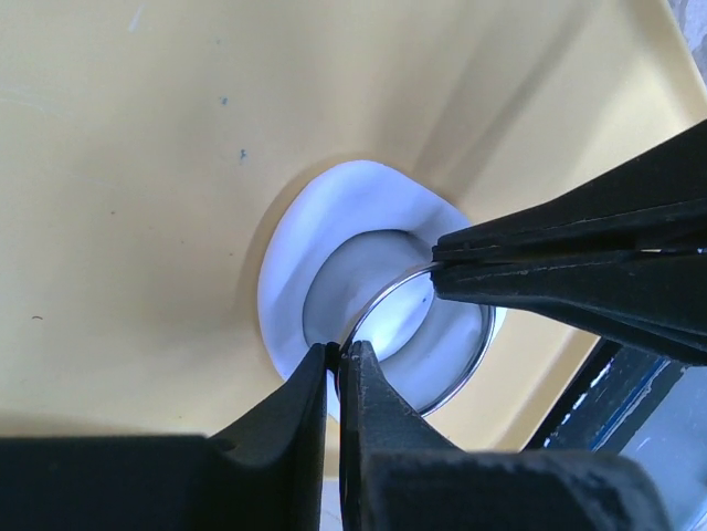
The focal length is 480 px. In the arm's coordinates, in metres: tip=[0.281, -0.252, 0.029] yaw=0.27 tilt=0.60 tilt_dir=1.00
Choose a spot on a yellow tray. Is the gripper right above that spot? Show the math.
Yellow tray: pixel (118, 129)
Going straight down, the gripper lands at: (328, 328)
Gap right in the picture: about -0.050 m
Gap up in the picture: about 0.067 m
Picture right, in the arm's axes = (cos(yaw), sin(yaw)) = (cos(0.27), sin(0.27)) = (0.964, 0.267)
Picture up, in the arm's axes = (-sin(yaw), cos(yaw)) = (-0.267, 0.964)
Move = gap right * picture right + gap up * picture up = -0.050 * (0.964, 0.267) + 0.067 * (-0.267, 0.964) = (-0.066, 0.051) m
Target = tip + move = (0.281, -0.252) + (-0.066, 0.051) = (0.215, -0.201) m
Distance to move = sqrt((-0.066)^2 + 0.051^2) = 0.083 m
Lined up (within 0.02 m)? 0.083 >= 0.02, so no
